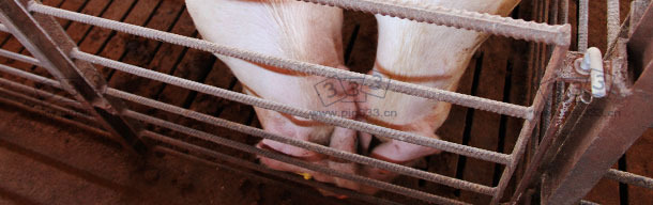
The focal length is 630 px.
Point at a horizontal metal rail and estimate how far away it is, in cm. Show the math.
Pixel: (295, 111)
Opposite edges: (71, 53), (507, 159)
Apparent span = √((507 - 71)² + (159 - 53)²) = 449 px
Physical span ≈ 76.6 cm
Depth = focal length · physical span / apparent span = 630 · 76.6 / 449 = 107.5 cm
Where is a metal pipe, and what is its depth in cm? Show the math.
Pixel: (303, 145)
Opposite edges: (107, 91), (489, 193)
Apparent span = √((489 - 107)² + (193 - 91)²) = 395 px
Physical span ≈ 74.4 cm
Depth = focal length · physical span / apparent span = 630 · 74.4 / 395 = 118.7 cm
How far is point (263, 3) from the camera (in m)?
1.200
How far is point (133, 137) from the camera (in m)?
1.612
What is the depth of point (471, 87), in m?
1.738
